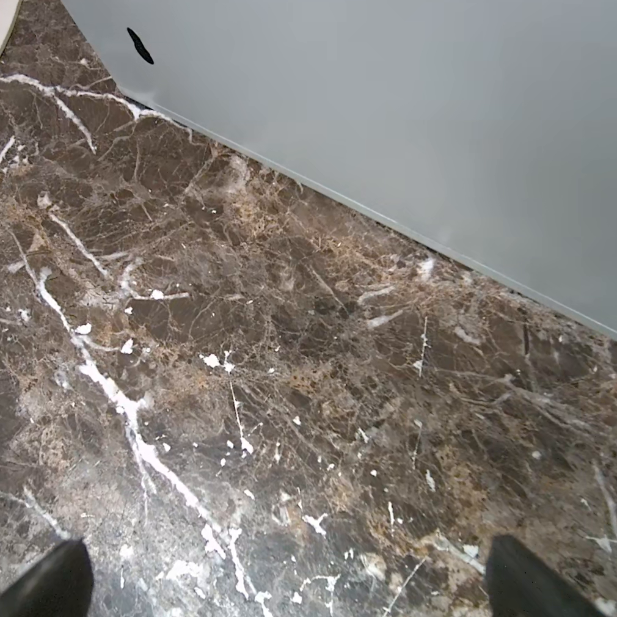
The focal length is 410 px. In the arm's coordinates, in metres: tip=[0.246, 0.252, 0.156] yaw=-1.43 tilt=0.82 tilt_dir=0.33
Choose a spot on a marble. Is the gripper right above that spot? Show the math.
Marble: pixel (90, 333)
Going straight down, the gripper lands at: (336, 511)
Offset right in the picture ≈ -0.169 m
Offset up in the picture ≈ 0.109 m
Picture right, in the arm's axes = (cos(yaw), sin(yaw)) = (cos(-1.43), sin(-1.43)) = (0.140, -0.990)
Picture up, in the arm's axes = (-sin(yaw), cos(yaw)) = (0.990, 0.140)
Move = offset right * picture right + offset up * picture up = -0.169 * (0.140, -0.990) + 0.109 * (0.990, 0.140) = (0.084, 0.183) m
Goal = tip + move = (0.246, 0.252) + (0.084, 0.183) = (0.330, 0.435) m
Distance to move = sqrt(0.084^2 + 0.183^2) = 0.201 m
Lined up (within 0.02 m)? 0.201 >= 0.02, so no
